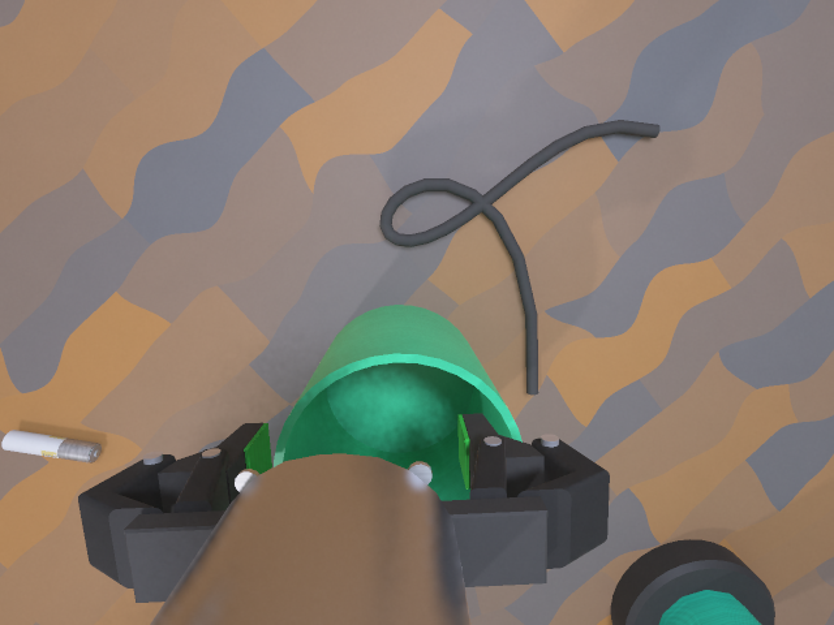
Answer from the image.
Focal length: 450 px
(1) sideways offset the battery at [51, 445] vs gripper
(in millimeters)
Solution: left 172mm
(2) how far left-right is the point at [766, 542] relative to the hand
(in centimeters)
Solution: right 23.2cm
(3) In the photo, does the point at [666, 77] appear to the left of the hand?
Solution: no
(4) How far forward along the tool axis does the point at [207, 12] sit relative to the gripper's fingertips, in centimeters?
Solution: 9.5cm
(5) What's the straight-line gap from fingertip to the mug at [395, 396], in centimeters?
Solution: 9.8cm
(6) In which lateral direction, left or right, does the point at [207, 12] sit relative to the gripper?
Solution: left
